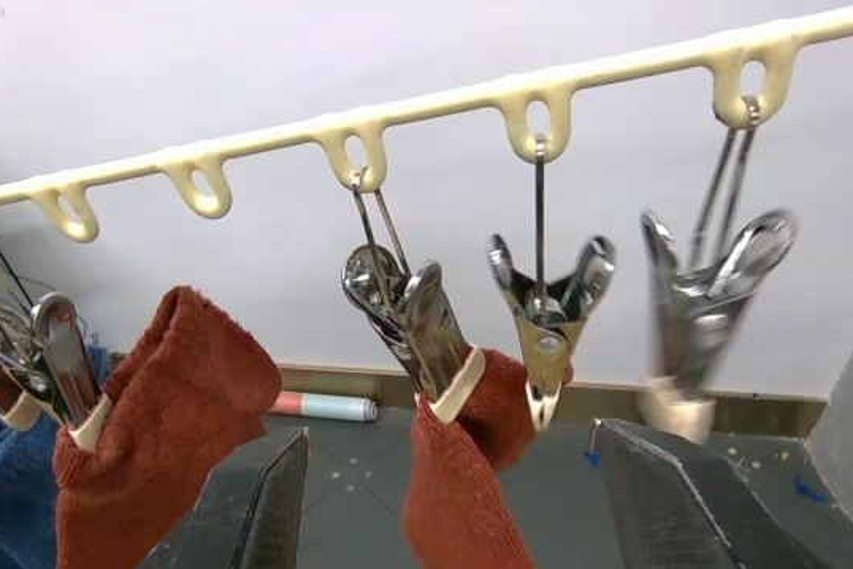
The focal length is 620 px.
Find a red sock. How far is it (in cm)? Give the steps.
Location: (195, 387)
Edges: (57, 564), (241, 330)
Size in pixels = sqrt((241 - 57)^2 + (564 - 330)^2) = 298 px
Real size ≈ 9.5 cm
Depth = focal length * real size / size in pixels = 620 * 9.5 / 298 = 19.8 cm
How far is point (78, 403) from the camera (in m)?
0.179
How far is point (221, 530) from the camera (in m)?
0.071
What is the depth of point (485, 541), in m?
0.186
